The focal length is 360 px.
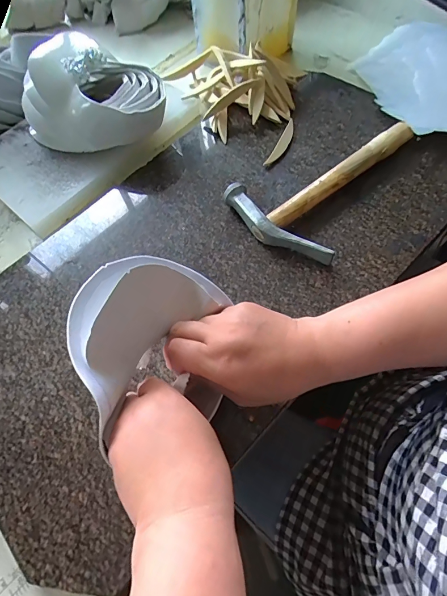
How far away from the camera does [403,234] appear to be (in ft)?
1.279

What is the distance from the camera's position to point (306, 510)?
0.411 metres

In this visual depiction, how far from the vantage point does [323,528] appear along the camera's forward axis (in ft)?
1.307

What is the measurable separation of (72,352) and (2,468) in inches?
6.78

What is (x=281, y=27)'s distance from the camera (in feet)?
1.798

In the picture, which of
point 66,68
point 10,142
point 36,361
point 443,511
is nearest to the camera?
point 443,511

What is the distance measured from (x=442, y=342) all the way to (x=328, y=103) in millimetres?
380

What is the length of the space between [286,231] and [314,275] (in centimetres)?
5.6

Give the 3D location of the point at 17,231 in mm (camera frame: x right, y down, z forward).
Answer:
(-271, -88, 470)

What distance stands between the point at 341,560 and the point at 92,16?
0.988 meters

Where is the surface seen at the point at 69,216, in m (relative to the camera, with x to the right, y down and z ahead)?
(-0.204, -0.108, 0.472)

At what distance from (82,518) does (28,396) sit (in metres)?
0.127

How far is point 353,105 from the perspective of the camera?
0.485 m

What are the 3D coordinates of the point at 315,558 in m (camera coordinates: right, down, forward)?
(0.100, 0.285, 0.392)

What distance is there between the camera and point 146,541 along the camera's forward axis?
190 millimetres

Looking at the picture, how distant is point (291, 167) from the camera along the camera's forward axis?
17.79 inches

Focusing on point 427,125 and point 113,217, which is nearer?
point 113,217

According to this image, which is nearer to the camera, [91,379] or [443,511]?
[443,511]

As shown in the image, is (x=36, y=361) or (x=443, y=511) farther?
(x=36, y=361)

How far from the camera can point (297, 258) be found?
0.390 metres

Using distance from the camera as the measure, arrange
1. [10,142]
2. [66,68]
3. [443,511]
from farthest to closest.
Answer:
1. [10,142]
2. [66,68]
3. [443,511]

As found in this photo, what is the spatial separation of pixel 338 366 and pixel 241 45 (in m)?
0.485

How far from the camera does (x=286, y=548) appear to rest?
1.366 ft
